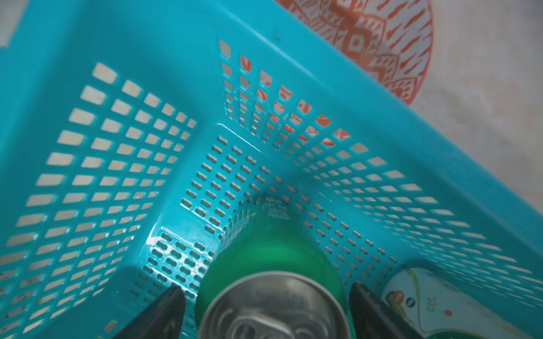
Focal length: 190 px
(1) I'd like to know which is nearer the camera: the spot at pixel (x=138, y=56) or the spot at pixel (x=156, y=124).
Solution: the spot at pixel (x=138, y=56)
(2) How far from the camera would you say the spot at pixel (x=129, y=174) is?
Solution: 124 millimeters
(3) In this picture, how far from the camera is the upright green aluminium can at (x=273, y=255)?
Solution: 74 millimeters
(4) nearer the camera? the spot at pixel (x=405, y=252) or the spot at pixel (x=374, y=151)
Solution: the spot at pixel (x=374, y=151)
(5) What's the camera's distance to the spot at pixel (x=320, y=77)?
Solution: 71 millimeters
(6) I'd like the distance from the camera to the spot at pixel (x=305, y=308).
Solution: 69 millimeters
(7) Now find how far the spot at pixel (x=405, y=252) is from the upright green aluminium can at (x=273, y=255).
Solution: 178 millimeters
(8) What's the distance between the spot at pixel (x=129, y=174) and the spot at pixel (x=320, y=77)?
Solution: 127 millimeters
